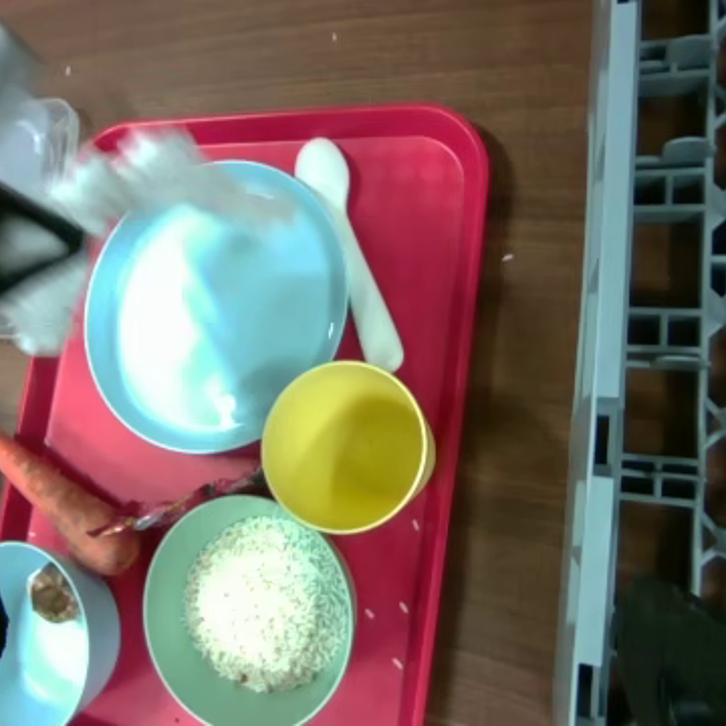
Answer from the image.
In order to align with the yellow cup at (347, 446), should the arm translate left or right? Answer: Right.
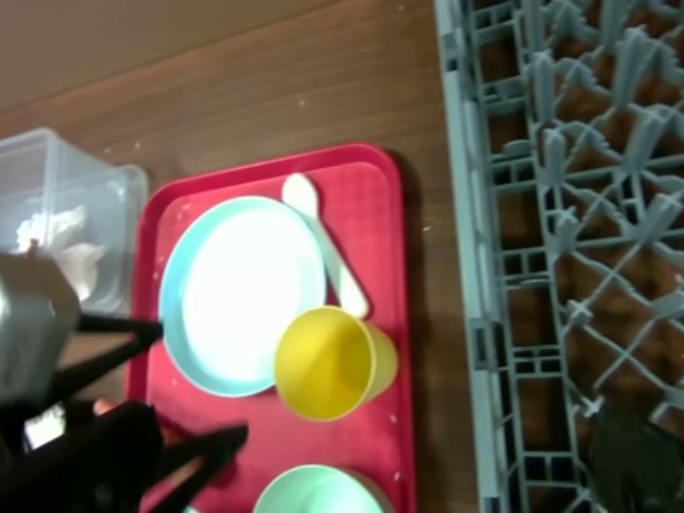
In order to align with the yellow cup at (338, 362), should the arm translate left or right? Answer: Left.
